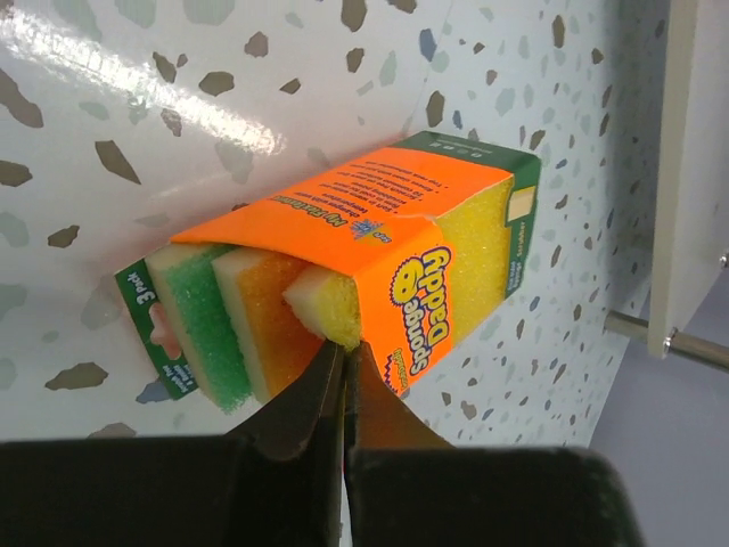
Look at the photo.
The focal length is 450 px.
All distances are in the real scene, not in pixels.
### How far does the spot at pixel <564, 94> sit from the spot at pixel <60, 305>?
13.3 inches.

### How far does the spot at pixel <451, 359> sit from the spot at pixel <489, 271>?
5.9 inches.

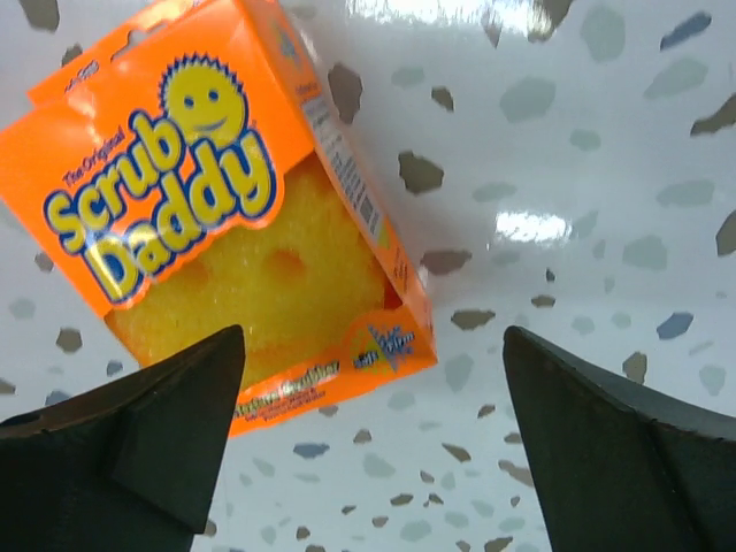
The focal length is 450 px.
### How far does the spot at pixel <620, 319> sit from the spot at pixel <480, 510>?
5.4 inches.

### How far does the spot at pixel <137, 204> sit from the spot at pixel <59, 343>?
4.9 inches.

